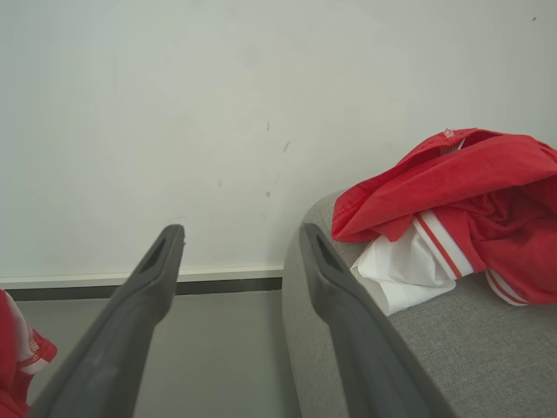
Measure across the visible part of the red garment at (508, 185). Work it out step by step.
Real size ≈ 9.4 cm
Endpoints: (478, 270), (526, 136)
Apparent size = √((526 - 478)² + (270 - 136)²) = 142 px
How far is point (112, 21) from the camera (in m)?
0.390
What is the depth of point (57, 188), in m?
0.515
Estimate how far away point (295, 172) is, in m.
0.515
